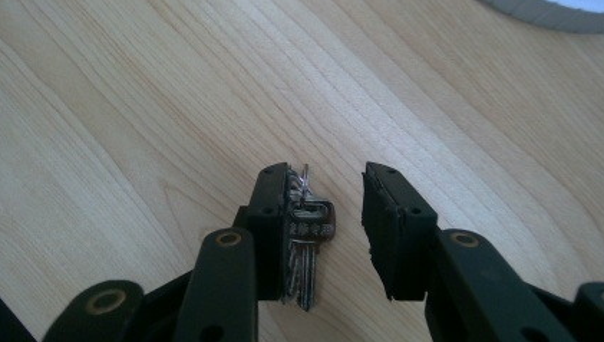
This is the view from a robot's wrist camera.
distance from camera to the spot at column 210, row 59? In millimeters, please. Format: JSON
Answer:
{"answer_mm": 153}
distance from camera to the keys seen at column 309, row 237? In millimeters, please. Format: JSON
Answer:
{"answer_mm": 138}
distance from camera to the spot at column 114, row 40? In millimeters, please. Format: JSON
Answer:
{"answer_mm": 156}
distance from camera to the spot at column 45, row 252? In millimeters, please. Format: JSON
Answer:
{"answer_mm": 153}
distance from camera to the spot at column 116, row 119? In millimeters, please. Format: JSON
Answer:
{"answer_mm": 154}
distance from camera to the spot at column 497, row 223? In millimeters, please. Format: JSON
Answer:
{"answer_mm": 143}
